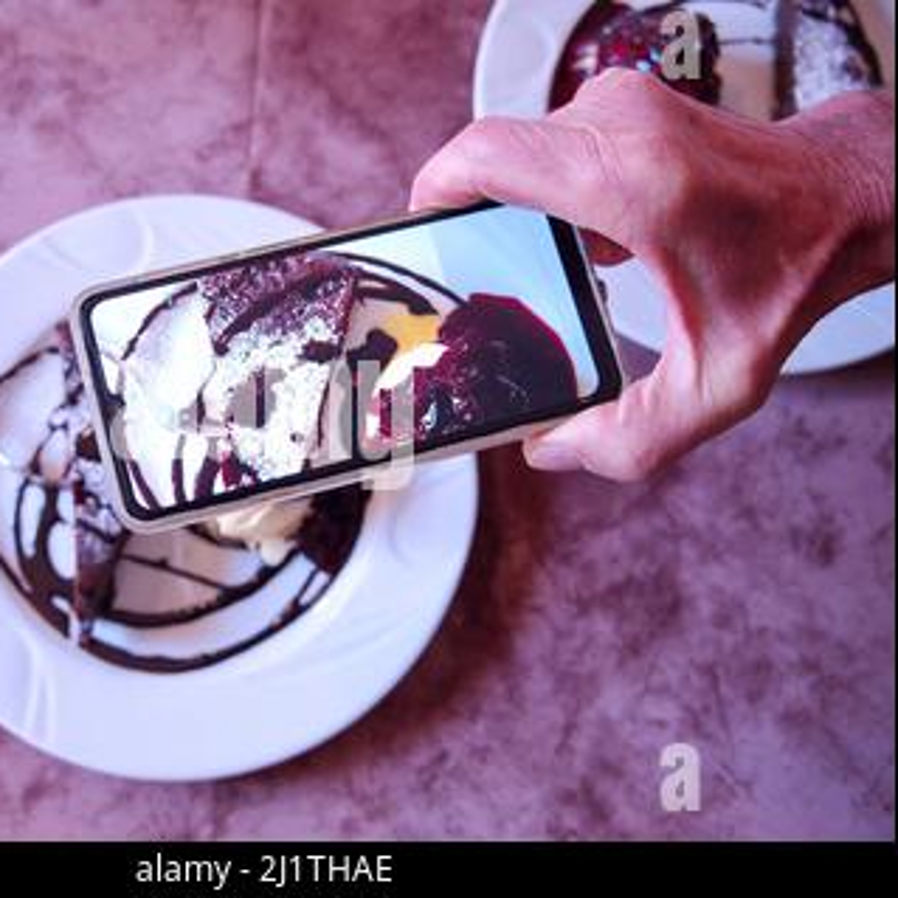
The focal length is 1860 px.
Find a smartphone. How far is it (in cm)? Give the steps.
Position in the image: (336, 361)
Edges: (94, 412), (601, 299)
Size in pixels = sqrt((601 - 94)**2 + (412 - 299)**2) = 519 px
Actual size ~ 16.4 cm
Depth = focal length * actual size / size in pixels = 1860 * 16.4 / 519 = 58.8 cm
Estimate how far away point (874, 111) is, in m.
0.666
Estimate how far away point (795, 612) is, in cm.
75.7
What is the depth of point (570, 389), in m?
0.588
